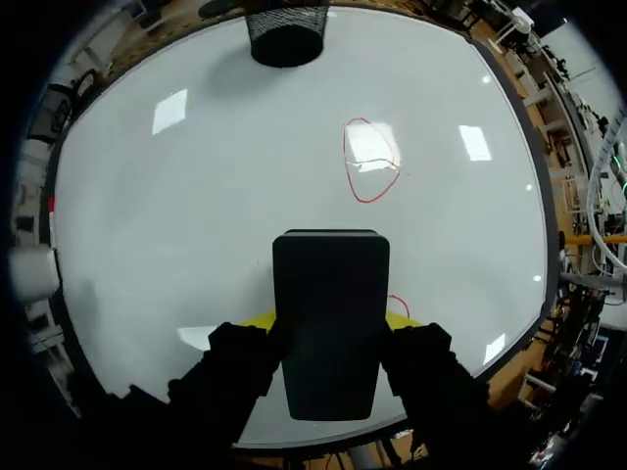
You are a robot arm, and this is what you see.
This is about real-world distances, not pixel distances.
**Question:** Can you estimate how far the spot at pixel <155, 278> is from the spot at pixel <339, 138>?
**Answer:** They're about 22 cm apart.

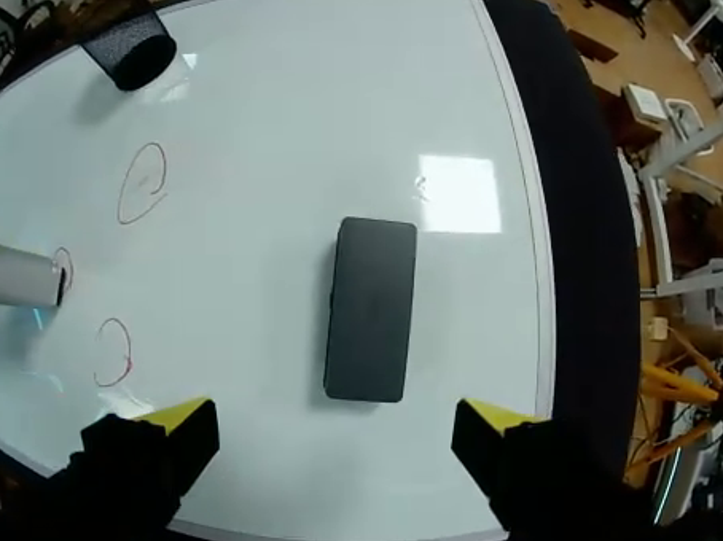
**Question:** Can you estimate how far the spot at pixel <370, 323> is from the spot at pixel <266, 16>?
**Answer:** They're about 33 cm apart.

